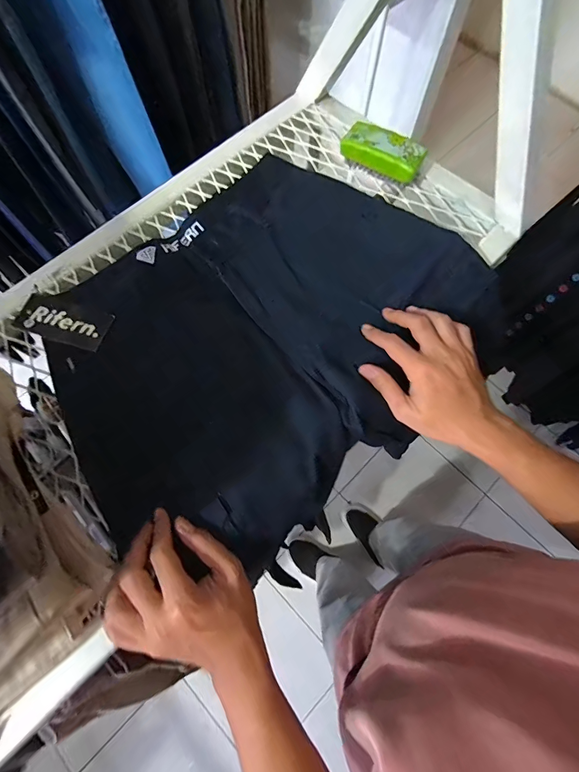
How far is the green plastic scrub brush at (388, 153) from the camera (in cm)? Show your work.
Edges: (344, 135), (421, 168)
Real span parallel to the image plane ≈ 11.0 cm
Span in pixels = sqrt((421 - 344)^2 + (168 - 135)^2) = 84 px
Focal length ≈ 370 px
Distance from the camera = focal length * real span / span in pixels = 370 * 11.0 / 84 = 48.5 cm
